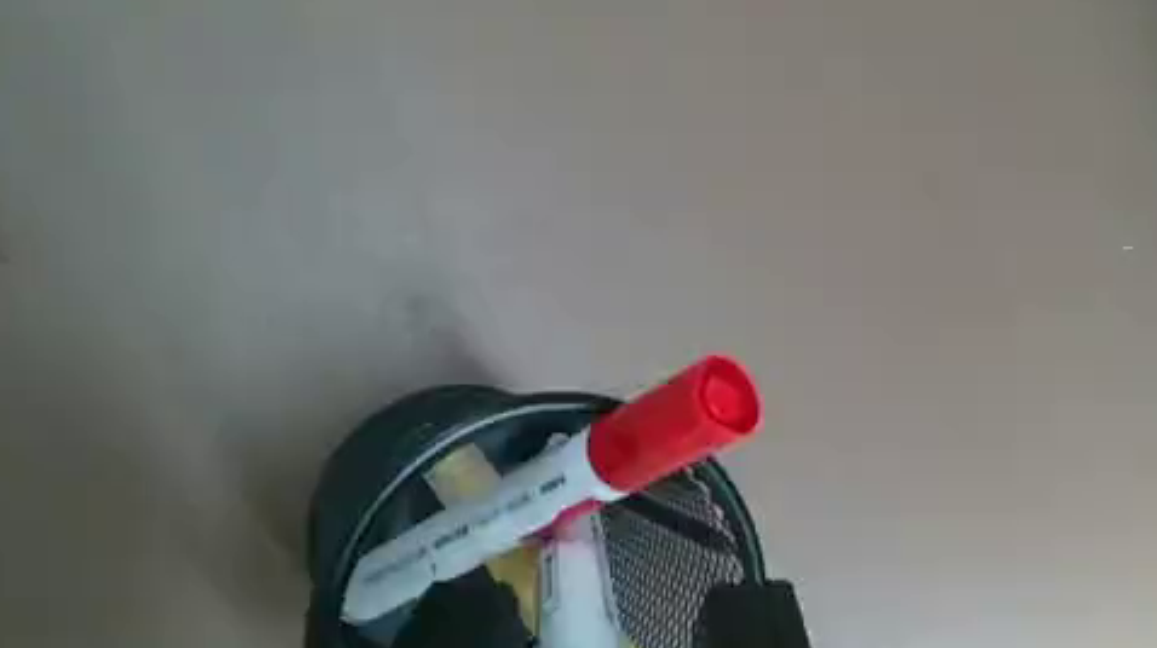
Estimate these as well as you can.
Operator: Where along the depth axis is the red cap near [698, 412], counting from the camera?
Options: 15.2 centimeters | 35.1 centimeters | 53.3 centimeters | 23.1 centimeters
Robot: 15.2 centimeters
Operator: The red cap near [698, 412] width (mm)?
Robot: 14 millimeters.
